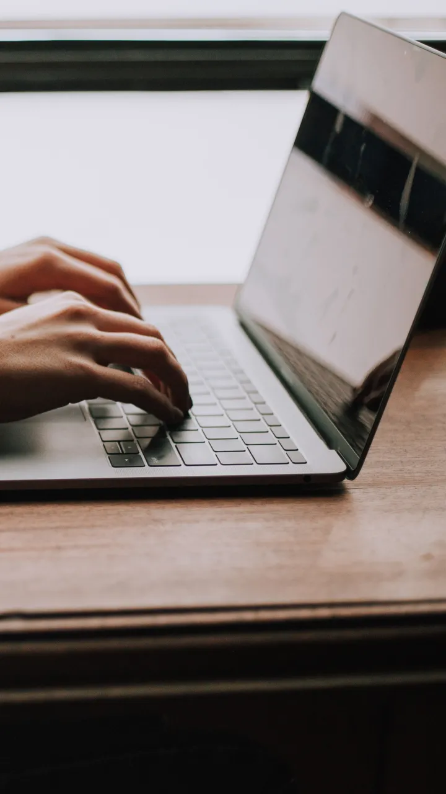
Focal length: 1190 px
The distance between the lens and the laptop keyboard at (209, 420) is 70.3 centimetres.
